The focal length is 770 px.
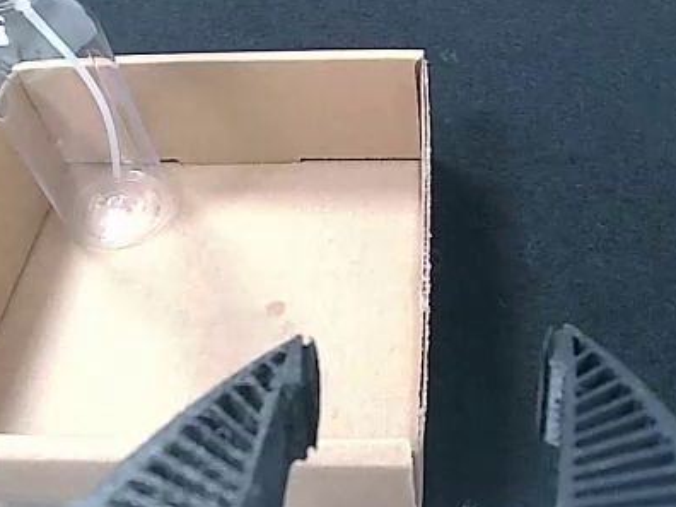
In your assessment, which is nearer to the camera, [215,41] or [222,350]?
[222,350]

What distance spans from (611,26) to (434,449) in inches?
7.82

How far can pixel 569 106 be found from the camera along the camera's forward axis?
0.294m

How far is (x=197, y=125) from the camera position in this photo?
0.278 meters

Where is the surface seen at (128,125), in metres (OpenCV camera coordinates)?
(-0.065, -0.040, 0.245)

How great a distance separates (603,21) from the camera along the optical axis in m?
0.319

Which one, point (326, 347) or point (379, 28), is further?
point (379, 28)

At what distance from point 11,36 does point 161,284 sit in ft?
0.301

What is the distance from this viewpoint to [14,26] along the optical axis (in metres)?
0.212

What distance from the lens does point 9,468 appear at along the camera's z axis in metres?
0.188

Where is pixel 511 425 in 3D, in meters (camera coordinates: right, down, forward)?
(0.050, 0.050, 0.225)

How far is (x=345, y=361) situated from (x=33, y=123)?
0.118 metres

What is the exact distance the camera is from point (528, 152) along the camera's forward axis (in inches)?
11.14

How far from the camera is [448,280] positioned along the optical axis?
0.838 ft

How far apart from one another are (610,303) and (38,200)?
0.201 metres

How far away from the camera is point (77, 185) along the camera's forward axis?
10.07 inches

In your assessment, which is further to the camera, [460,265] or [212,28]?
[212,28]

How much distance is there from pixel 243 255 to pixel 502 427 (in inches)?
4.13

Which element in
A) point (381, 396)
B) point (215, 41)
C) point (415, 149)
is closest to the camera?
point (381, 396)

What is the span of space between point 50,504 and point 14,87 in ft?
0.376

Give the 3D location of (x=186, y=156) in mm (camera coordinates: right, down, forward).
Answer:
(-57, -37, 292)

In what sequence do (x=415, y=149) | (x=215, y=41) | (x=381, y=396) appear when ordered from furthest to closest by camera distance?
(x=215, y=41) → (x=415, y=149) → (x=381, y=396)

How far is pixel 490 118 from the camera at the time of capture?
0.295 meters
